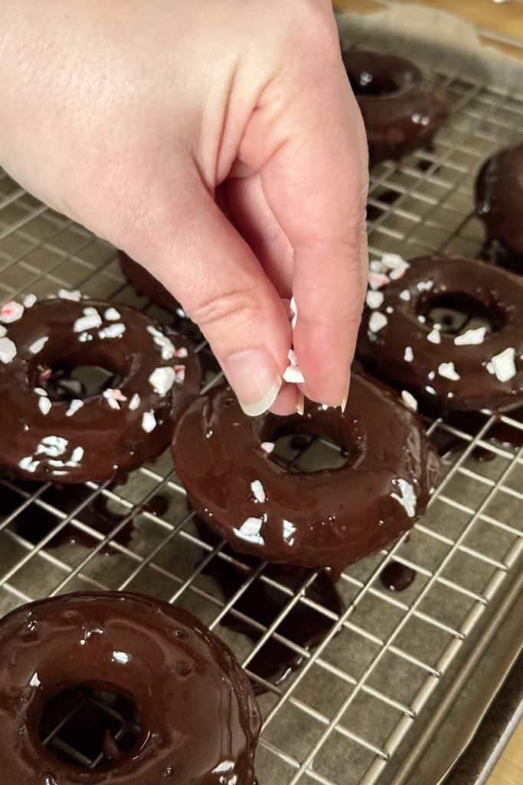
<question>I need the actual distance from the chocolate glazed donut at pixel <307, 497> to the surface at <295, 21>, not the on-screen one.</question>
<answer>~146 mm</answer>
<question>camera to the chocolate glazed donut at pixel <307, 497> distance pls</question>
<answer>~429 mm</answer>
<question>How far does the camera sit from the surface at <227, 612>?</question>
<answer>~432 mm</answer>
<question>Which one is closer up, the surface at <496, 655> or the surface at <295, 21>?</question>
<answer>the surface at <295, 21></answer>
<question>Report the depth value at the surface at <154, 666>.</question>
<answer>~383 mm</answer>
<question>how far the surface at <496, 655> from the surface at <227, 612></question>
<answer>~81 mm</answer>
